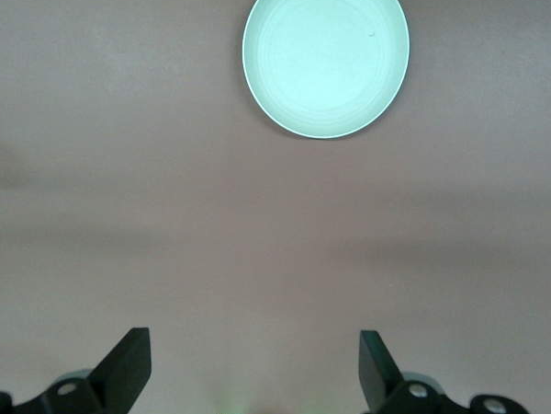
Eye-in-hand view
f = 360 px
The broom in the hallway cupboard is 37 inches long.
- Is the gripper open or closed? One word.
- Open
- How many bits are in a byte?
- Eight bits
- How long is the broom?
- The broom is 37 inches long.
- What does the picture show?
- A round, pale green plate lies on a plain greyish surface, with two black gripper fingers at the bottom edge.
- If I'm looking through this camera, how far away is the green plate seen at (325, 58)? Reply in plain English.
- 498 mm.
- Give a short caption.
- Mint plate ahead of a gripper
